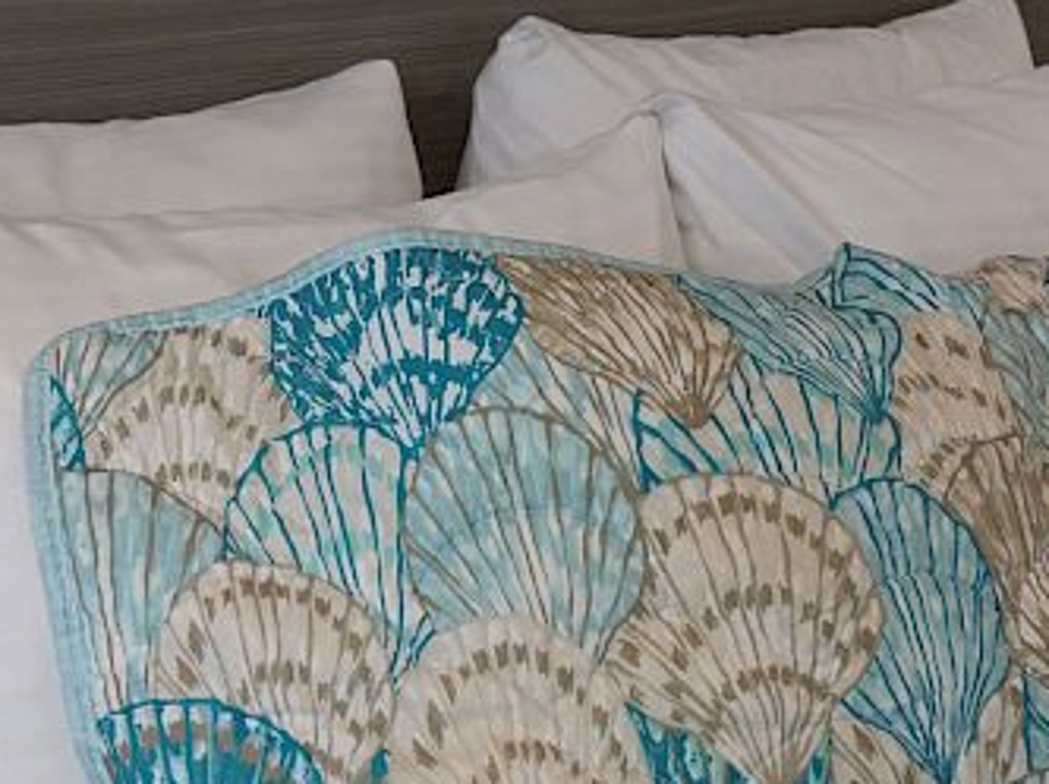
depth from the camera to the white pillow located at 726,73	322 cm
